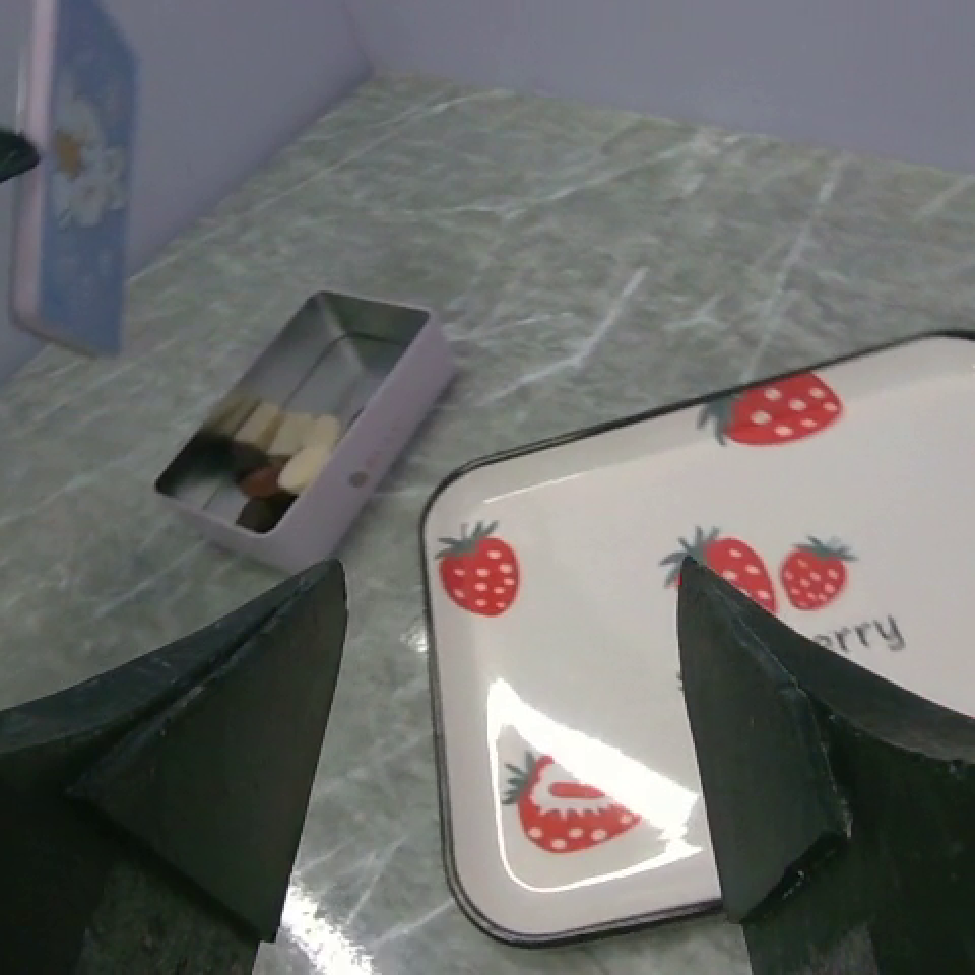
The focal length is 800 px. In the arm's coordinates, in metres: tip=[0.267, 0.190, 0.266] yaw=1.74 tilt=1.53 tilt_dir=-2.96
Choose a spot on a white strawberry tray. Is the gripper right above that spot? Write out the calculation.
White strawberry tray: pixel (911, 498)
Going straight down, the gripper lands at: (678, 870)
Gap right in the picture ≈ 0.138 m
Gap up in the picture ≈ 0.172 m
Picture right, in the arm's axes = (cos(yaw), sin(yaw)) = (cos(1.74), sin(1.74)) = (-0.168, 0.986)
Picture up, in the arm's axes = (-sin(yaw), cos(yaw)) = (-0.986, -0.168)
Move = gap right × picture right + gap up × picture up = 0.138 × (-0.168, 0.986) + 0.172 × (-0.986, -0.168) = (-0.193, 0.107) m
New position = tip + move = (0.267, 0.190) + (-0.193, 0.107) = (0.074, 0.297) m
Distance to move = √((-0.193)² + 0.107²) = 0.221 m
Lined up (within 0.02 m)? 0.221 ≥ 0.02, so no
